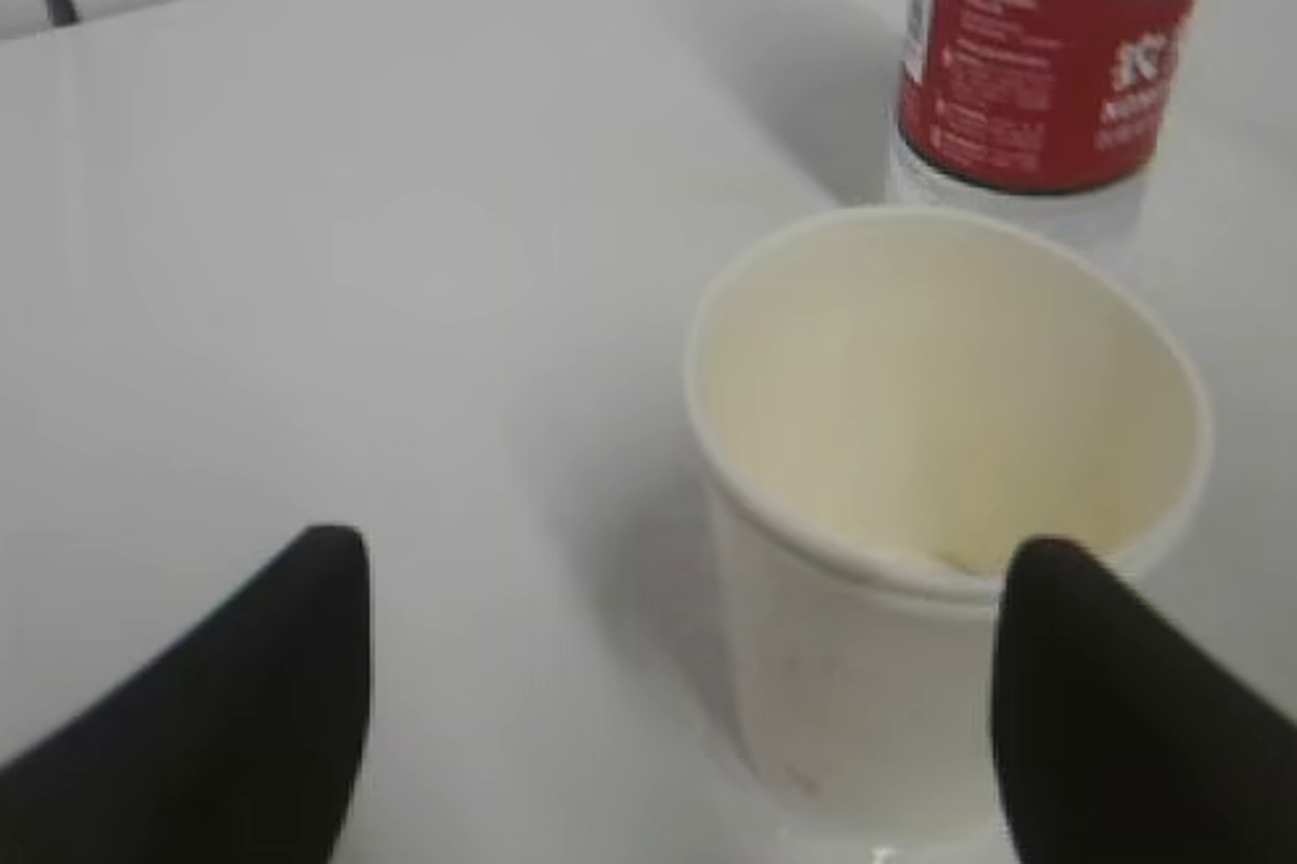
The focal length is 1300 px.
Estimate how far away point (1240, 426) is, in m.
0.28
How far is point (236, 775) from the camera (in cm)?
8.7
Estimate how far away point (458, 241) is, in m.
0.34
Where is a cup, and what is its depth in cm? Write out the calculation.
Position in the image: (949, 453)
Edge pixels: (737, 731), (1058, 243)
Size in the image = sqrt((1058 - 737)^2 + (731 - 243)^2) = 584 px
True size: about 9.8 cm
Distance = focal length * true size / size in the image = 1300 * 9.8 / 584 = 21.8 cm
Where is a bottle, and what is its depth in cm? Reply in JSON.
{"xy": [1057, 33], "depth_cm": 27.0}
